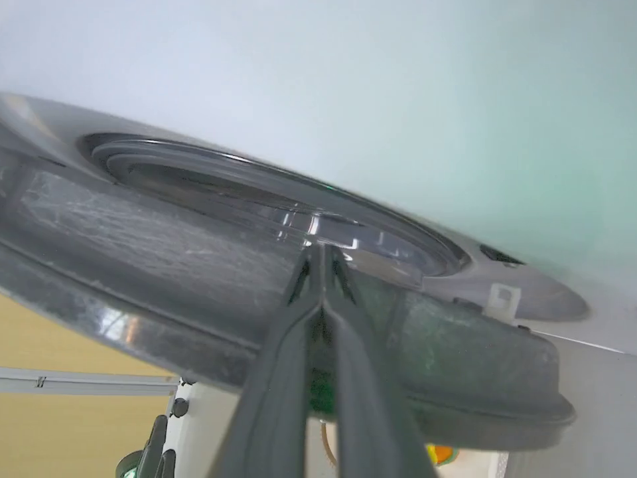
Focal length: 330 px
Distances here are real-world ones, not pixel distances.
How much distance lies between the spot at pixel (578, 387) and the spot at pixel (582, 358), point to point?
43 mm
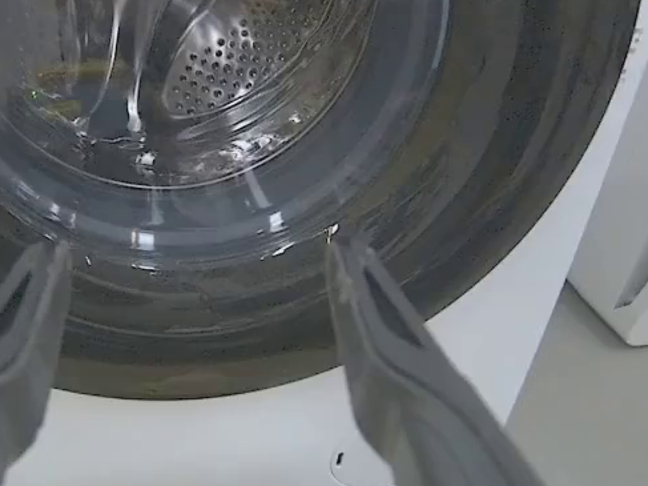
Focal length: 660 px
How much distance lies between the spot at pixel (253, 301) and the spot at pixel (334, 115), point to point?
144 mm
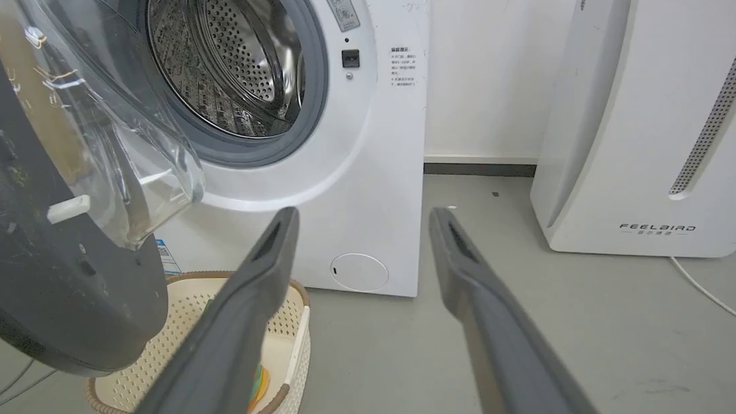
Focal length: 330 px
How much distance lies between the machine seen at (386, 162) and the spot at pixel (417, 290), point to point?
342 mm
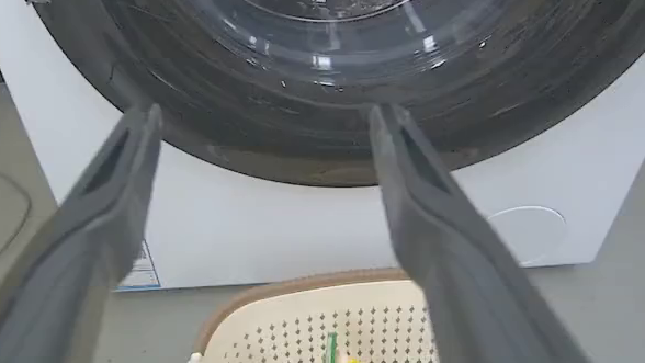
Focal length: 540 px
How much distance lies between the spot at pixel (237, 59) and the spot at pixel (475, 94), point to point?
204 mm
